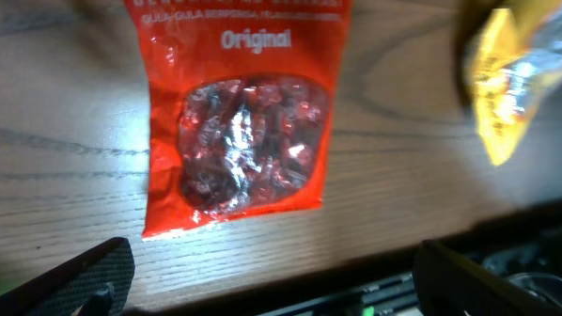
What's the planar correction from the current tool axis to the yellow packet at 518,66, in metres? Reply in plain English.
In gripper coordinates, pointing the fingers straight at the yellow packet at 518,66 calls for a shift of 0.147 m to the right and 0.036 m up.
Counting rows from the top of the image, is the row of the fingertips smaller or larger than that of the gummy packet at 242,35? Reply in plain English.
The row number is larger for the fingertips.
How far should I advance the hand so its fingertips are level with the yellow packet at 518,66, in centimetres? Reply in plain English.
Along the gripper's pointing direction, the yellow packet at 518,66 lies ahead of the fingertips by 11.2 cm.
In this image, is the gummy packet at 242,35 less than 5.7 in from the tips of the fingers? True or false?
True.
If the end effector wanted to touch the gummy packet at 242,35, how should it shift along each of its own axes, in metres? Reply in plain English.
In the end effector's own frame, reaching the gummy packet at 242,35 takes a move of 0.010 m to the left, 0.059 m up and 0.053 m forward.
